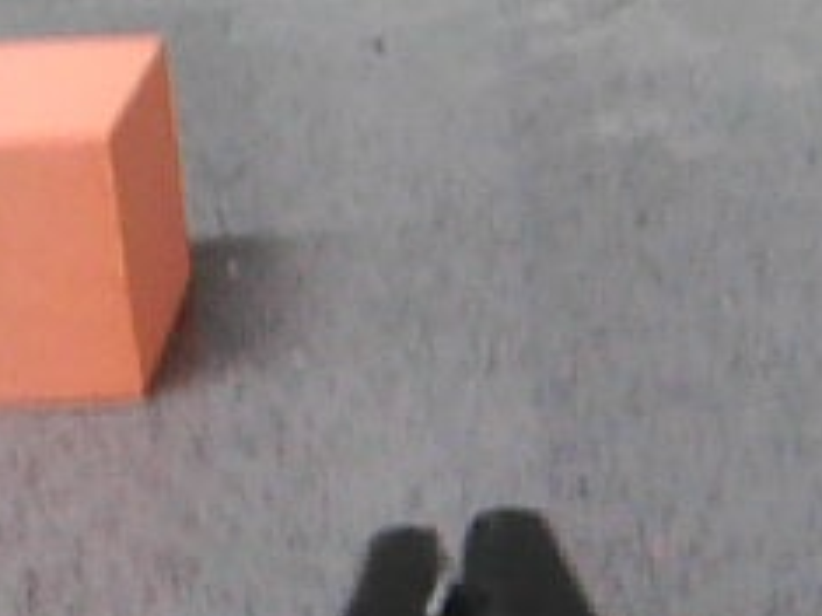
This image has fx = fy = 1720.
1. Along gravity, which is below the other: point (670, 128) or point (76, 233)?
point (670, 128)
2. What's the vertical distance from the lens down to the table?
about 180 mm
